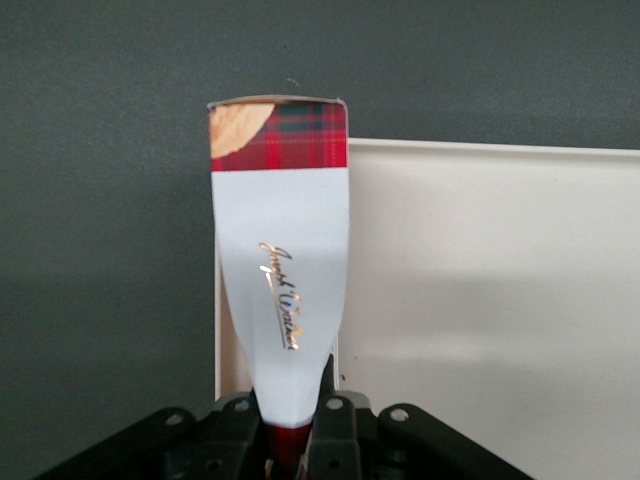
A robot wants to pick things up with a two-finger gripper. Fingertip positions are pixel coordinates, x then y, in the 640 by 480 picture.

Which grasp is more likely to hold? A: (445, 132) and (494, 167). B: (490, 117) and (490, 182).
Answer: B

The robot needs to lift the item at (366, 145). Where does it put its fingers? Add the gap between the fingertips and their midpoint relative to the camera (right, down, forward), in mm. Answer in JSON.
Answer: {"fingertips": [[484, 174], [485, 125]], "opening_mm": 26, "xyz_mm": [86, -51, 206]}

